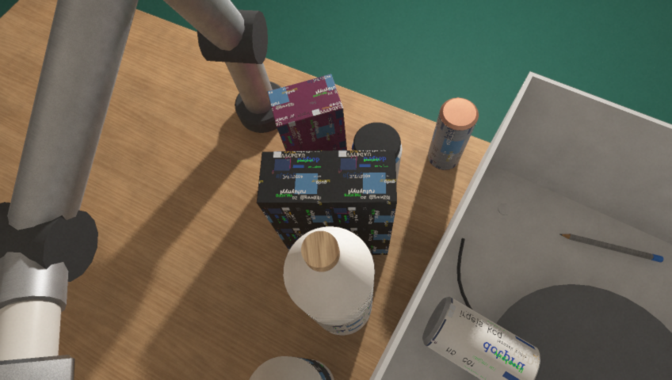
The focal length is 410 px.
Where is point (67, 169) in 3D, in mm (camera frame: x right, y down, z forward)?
(-239, -19, 366)

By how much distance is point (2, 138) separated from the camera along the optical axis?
2.533 feet

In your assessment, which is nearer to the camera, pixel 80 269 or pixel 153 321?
pixel 80 269

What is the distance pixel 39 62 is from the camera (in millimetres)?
842

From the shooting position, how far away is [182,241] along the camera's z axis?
0.666 m

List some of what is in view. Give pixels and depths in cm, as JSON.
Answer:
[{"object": "box", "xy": [309, 115], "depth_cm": 55.1}, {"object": "can", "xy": [479, 344], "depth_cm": 46.5}, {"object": "pencil", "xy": [613, 247], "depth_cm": 60.2}]

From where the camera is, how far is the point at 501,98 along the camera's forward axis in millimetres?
1812

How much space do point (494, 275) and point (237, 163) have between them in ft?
1.488

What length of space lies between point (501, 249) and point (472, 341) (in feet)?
0.654

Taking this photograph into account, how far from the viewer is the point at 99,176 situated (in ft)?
2.380

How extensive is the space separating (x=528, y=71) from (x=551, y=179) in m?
1.440

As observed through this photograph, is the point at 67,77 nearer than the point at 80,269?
Yes

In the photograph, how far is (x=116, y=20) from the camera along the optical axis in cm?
33.9

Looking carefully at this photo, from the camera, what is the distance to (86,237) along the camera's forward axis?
41.7cm

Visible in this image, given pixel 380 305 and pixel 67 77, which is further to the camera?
pixel 380 305

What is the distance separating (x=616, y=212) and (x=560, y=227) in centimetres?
8.0

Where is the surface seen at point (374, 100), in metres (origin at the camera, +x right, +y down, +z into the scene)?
(0.070, -0.162, 0.747)

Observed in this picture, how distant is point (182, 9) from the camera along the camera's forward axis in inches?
17.12
